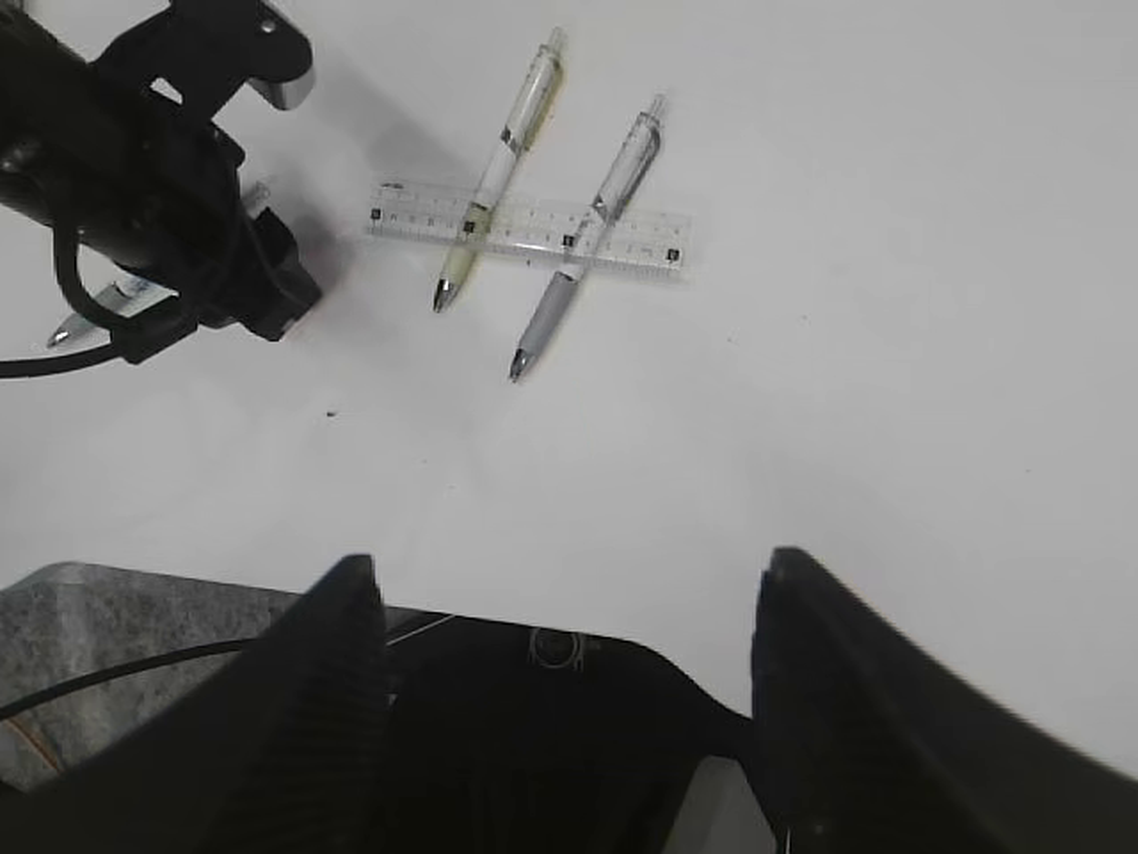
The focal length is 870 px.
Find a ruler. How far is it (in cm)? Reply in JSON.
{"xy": [646, 244], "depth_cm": 40.2}
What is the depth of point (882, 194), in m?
0.380
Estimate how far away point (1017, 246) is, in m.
0.363
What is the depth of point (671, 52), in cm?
41.4
